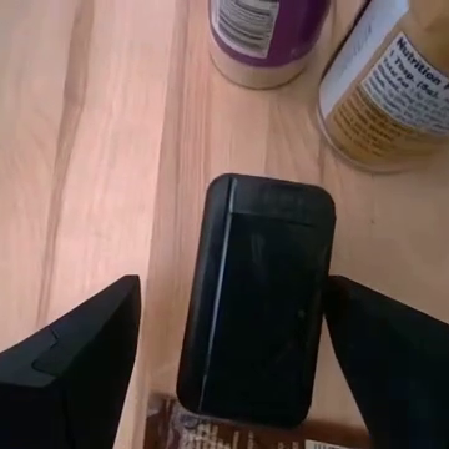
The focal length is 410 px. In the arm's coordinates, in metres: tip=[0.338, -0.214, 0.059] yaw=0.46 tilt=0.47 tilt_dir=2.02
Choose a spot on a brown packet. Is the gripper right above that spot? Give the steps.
Brown packet: pixel (180, 429)
Spot straight below the gripper: (230, 298)
Error right in the image: about -0.016 m
Error up in the image: about -0.057 m
Image right, in the arm's axes = (cos(yaw), sin(yaw)) = (cos(0.46), sin(0.46)) = (0.896, 0.444)
Image up, in the arm's axes = (-sin(yaw), cos(yaw)) = (-0.444, 0.896)
Move = error right * image right + error up * image up = -0.016 * (0.896, 0.444) + (-0.057) * (-0.444, 0.896) = (0.011, -0.058) m
Target = tip + move = (0.338, -0.214) + (0.011, -0.058) = (0.349, -0.272) m
Distance to move = sqrt(0.011^2 + (-0.058)^2) = 0.059 m
Lined up (within 0.02 m)? 0.059 >= 0.02, so no
